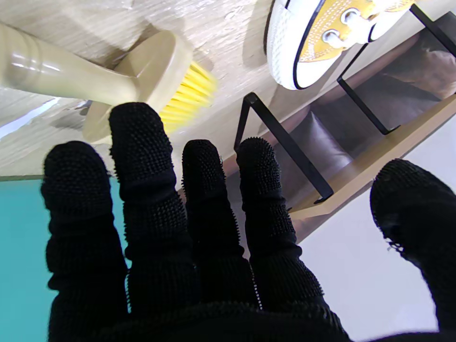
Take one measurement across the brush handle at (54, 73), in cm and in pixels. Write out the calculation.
Actual size ≈ 1.9 cm
Edge pixels: (47, 94), (64, 50)
Size in the image = √((64 − 47)² + (94 − 50)²) = 47 px
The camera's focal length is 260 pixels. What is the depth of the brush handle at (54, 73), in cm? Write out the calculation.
Distance = focal length × actual size ÷ size in the image = 260 × 1.9 ÷ 47 = 10.5 cm
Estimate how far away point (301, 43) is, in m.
0.190
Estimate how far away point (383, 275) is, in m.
0.459
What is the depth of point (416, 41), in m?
0.606
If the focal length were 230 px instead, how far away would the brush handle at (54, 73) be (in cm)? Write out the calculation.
Distance = focal length × actual size ÷ size in the image = 230 × 1.9 ÷ 47 = 9.3 cm
